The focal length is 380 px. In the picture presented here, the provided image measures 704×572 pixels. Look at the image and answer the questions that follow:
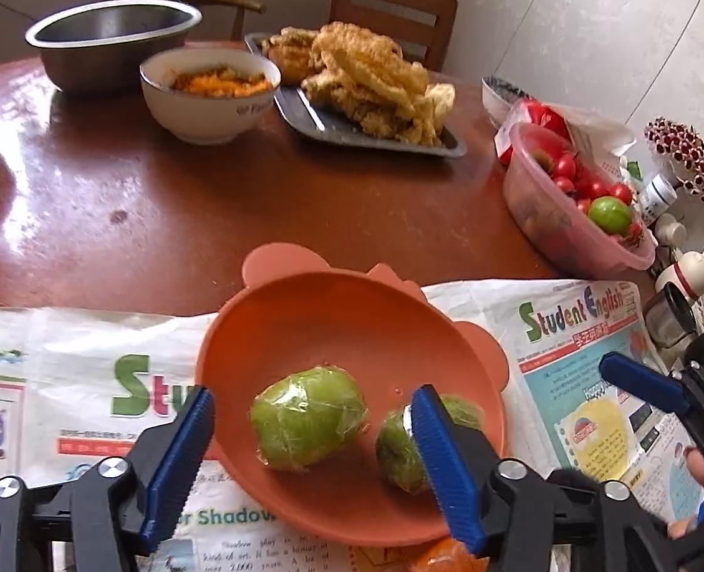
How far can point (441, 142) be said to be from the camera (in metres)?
0.401

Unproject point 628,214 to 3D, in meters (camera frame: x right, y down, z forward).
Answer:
(0.276, -0.073, 0.304)

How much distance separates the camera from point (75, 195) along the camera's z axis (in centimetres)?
21.2

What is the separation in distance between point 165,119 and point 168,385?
0.200 metres

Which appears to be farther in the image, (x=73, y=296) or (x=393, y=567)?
(x=73, y=296)

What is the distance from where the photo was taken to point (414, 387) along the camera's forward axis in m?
0.207

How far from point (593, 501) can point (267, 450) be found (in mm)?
115

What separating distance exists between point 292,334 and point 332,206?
124 millimetres

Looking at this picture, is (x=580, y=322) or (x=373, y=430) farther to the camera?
(x=580, y=322)

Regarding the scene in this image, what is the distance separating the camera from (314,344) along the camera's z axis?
7.93 inches

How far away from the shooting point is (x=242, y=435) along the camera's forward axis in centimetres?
15.0

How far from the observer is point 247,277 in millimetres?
185

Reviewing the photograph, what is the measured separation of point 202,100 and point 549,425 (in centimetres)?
32.6

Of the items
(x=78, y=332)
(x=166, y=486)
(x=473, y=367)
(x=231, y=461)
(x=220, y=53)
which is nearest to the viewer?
(x=166, y=486)

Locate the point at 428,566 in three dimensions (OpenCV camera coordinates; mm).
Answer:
(35, 115, 126)

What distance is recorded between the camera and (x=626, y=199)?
0.364 metres

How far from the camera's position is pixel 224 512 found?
5.42 inches

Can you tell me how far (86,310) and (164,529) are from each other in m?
0.146

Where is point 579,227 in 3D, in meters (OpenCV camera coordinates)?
(0.202, -0.053, 0.295)

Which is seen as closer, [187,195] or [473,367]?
[473,367]

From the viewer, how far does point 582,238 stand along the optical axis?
30.2 centimetres

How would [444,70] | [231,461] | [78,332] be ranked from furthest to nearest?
[444,70] → [78,332] → [231,461]

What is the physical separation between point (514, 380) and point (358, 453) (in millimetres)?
127
